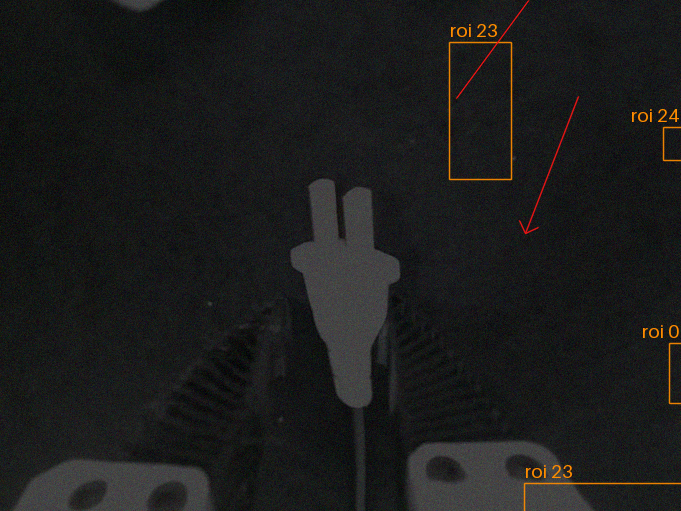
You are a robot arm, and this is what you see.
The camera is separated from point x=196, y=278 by 11.3 cm.
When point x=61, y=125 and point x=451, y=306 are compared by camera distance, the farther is point x=451, y=306.
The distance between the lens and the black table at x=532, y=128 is 10.8 cm.
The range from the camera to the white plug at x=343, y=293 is 10.1 cm.
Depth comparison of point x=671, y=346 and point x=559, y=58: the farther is point x=671, y=346.
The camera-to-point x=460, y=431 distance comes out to 8.3 cm.
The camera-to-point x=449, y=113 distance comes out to 10.5 cm.
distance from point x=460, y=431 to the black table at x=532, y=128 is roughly 6.7 cm
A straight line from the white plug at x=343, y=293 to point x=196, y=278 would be 3.6 cm long.
